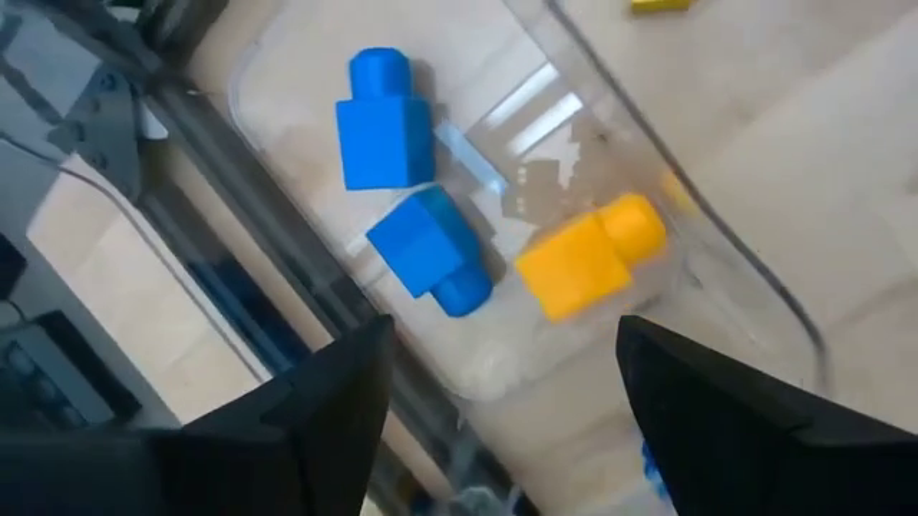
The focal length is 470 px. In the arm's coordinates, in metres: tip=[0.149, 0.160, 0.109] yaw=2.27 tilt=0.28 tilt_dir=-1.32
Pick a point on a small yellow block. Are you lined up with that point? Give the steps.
Small yellow block: at (571, 267)
Spot straight below the gripper: (540, 262)
Offset right in the picture ≈ 0.012 m
Offset up in the picture ≈ -0.001 m
Picture right, in the arm's axes = (cos(yaw), sin(yaw)) = (cos(2.27), sin(2.27)) = (-0.644, 0.765)
Picture up, in the arm's axes = (-sin(yaw), cos(yaw)) = (-0.765, -0.644)
Move = offset right * picture right + offset up * picture up = 0.012 * (-0.644, 0.765) + (-0.001) * (-0.765, -0.644) = (-0.007, 0.010) m
New position = tip + move = (0.149, 0.160) + (-0.007, 0.010) = (0.142, 0.170) m
Length of the move = sqrt((-0.007)^2 + 0.010^2) = 0.012 m
Lined up (within 0.02 m)? 0.012 < 0.02, so yes
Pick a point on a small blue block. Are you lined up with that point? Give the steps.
Small blue block: at (425, 241)
Spot straight below the gripper: (540, 262)
Offset right in the picture ≈ -0.051 m
Offset up in the picture ≈ 0.006 m
Picture right, in the arm's axes = (cos(yaw), sin(yaw)) = (cos(2.27), sin(2.27)) = (-0.644, 0.765)
Picture up, in the arm's axes = (-sin(yaw), cos(yaw)) = (-0.765, -0.644)
Move = offset right * picture right + offset up * picture up = -0.051 * (-0.644, 0.765) + 0.006 * (-0.765, -0.644) = (0.028, -0.043) m
New position = tip + move = (0.149, 0.160) + (0.028, -0.043) = (0.177, 0.117) m
Length of the move = sqrt(0.028^2 + (-0.043)^2) = 0.051 m
Lined up (within 0.02 m)? 0.051 >= 0.02, so no
